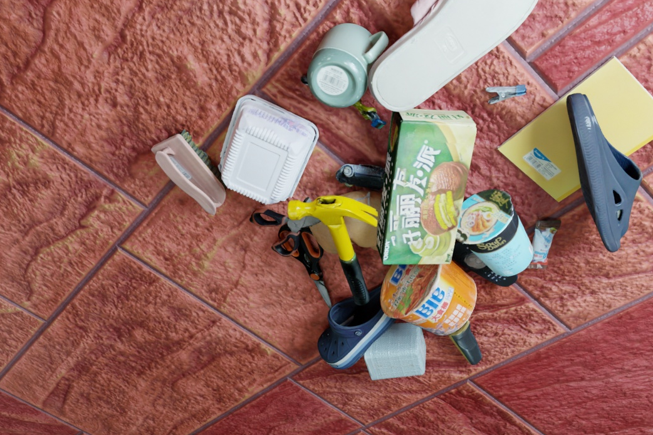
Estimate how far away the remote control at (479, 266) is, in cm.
102.5
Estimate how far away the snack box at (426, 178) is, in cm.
87.5
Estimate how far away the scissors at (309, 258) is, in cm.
110.9
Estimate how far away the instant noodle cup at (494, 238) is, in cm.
94.1
